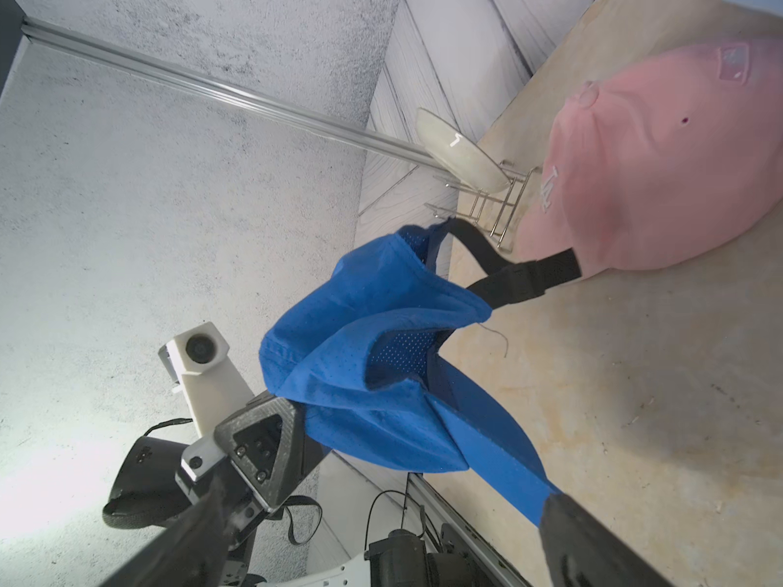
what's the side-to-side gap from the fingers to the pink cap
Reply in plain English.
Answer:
Estimate: 197 millimetres to the right.
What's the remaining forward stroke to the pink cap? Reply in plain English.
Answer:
182 millimetres forward.
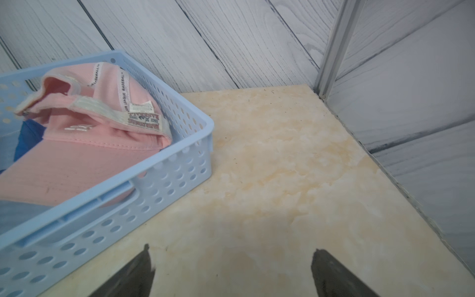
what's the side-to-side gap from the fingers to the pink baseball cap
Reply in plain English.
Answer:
Estimate: 152 millimetres to the left.
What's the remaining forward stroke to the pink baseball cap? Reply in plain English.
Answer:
123 millimetres forward.
